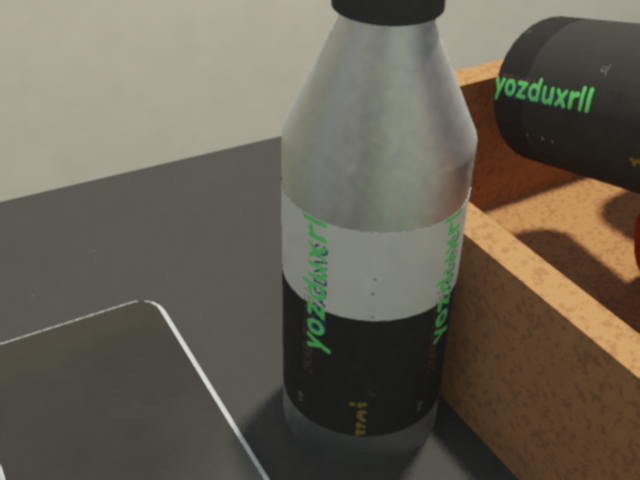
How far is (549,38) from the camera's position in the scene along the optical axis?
0.32m

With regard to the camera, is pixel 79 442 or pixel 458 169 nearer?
pixel 458 169

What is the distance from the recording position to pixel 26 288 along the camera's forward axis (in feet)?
1.18

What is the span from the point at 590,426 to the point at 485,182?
17.9 cm

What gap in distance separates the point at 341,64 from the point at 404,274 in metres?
0.06

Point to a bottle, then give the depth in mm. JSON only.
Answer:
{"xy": [372, 231], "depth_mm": 228}

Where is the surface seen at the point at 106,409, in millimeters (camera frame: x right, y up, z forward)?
(-75, -60, 294)

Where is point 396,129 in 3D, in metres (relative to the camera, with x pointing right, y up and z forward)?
(0.020, 0.029, 0.216)

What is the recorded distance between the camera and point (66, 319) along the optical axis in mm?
343

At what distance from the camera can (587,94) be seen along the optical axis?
291mm

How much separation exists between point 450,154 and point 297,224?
0.160 ft

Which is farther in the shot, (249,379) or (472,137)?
(249,379)

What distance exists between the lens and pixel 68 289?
1.178 ft

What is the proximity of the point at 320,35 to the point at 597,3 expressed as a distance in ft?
1.30

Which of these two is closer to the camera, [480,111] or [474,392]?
[474,392]

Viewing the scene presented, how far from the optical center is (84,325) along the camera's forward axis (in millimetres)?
329

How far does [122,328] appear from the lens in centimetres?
32.8

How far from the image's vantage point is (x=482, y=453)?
292 millimetres
